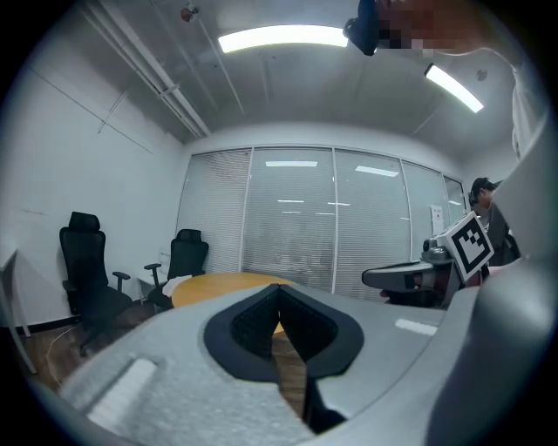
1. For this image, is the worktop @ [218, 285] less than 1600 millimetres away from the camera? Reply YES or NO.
YES.
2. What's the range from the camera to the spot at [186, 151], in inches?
75.7
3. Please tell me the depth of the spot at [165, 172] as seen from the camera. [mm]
1627
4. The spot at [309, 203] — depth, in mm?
1577
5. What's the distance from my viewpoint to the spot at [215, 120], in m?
1.949
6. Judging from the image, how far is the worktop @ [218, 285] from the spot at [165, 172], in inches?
76.9
